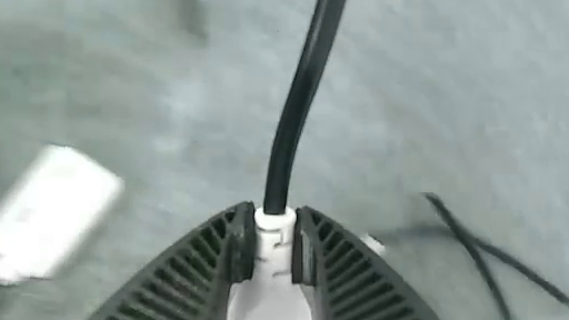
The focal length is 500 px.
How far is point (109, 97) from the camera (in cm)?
24.3
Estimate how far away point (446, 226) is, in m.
0.275
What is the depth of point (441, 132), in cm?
29.1
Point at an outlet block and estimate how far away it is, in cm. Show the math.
Position in the image: (48, 206)
Edge pixels: (9, 191), (79, 248)
Size in the image = sqrt((79 - 9)**2 + (248 - 191)**2) = 90 px
Real size ~ 3.9 cm
Distance = focal length * real size / size in the image = 500 * 3.9 / 90 = 21.7 cm
